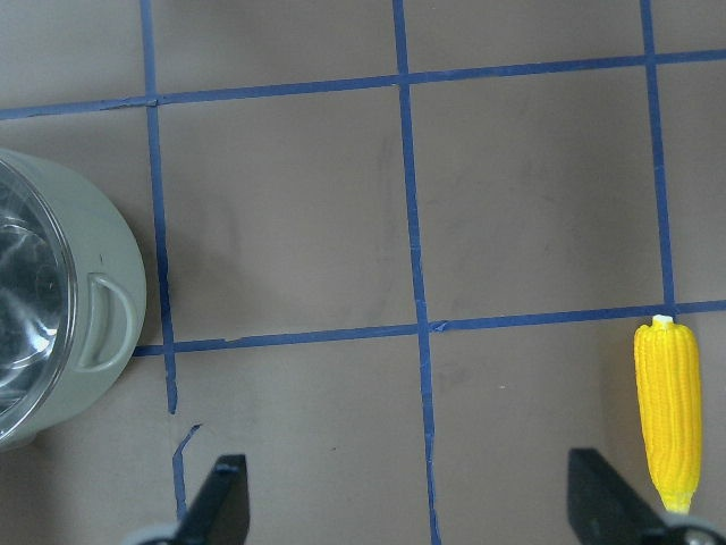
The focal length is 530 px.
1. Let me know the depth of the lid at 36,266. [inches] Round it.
Its depth is about 17 in.
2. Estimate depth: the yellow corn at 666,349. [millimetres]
That's 461 mm.
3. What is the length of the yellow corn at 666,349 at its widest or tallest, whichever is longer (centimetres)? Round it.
18 cm end to end.
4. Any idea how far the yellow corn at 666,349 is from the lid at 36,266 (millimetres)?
546 mm or so.
